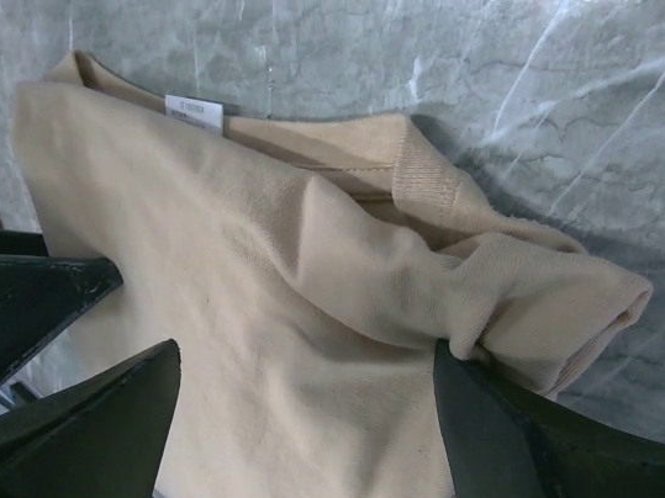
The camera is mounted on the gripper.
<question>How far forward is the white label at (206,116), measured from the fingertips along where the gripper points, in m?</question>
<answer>The forward distance from the fingertips along the gripper's pointing direction to the white label at (206,116) is 0.086 m.</answer>
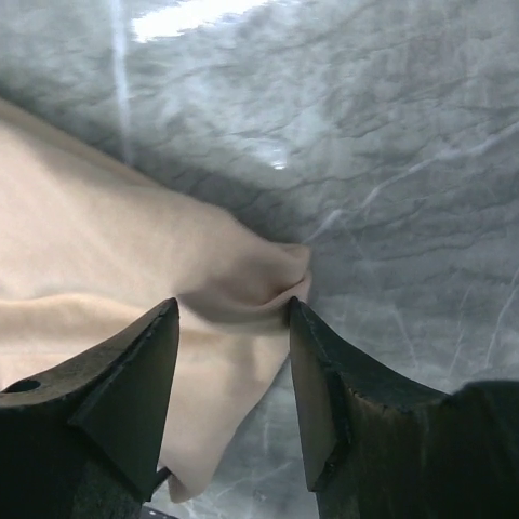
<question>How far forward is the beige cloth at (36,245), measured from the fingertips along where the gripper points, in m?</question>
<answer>The forward distance from the fingertips along the gripper's pointing direction to the beige cloth at (36,245) is 0.044 m.</answer>
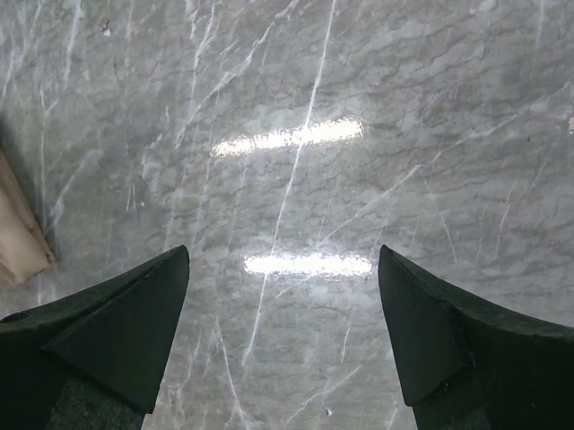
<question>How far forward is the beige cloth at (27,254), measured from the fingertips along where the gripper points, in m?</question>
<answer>The forward distance from the fingertips along the gripper's pointing direction to the beige cloth at (27,254) is 0.130 m.</answer>
